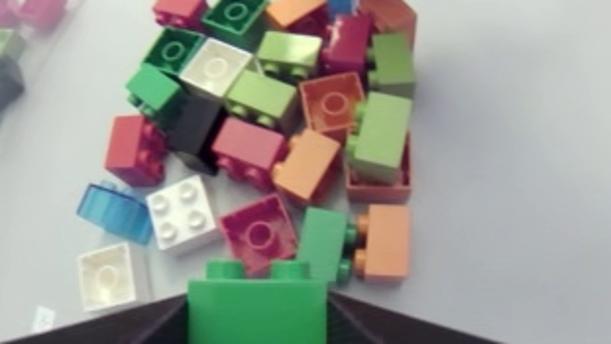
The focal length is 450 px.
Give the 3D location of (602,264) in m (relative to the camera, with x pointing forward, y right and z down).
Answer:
(0.200, 0.163, 0.048)

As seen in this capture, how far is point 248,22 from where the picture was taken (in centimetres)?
25.3

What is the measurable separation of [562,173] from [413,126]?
91mm

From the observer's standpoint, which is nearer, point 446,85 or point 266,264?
point 266,264

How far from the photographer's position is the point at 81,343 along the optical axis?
57mm

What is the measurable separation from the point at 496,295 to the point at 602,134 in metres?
0.120

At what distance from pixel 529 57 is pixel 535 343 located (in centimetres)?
16.7

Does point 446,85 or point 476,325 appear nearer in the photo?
point 476,325

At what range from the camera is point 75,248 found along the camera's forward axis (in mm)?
239

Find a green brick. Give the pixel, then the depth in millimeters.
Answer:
[258,317], 98 millimeters

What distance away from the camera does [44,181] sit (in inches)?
10.19

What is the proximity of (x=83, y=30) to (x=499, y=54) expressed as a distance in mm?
300

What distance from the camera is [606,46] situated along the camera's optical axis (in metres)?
0.245

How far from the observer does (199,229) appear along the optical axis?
21.4 cm

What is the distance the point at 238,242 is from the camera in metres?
0.214

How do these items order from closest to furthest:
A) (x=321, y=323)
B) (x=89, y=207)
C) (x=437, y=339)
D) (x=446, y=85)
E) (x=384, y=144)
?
(x=437, y=339) < (x=321, y=323) < (x=384, y=144) < (x=89, y=207) < (x=446, y=85)

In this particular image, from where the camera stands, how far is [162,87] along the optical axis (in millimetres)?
234

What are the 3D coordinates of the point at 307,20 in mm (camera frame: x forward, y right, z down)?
(244, 2, -86)
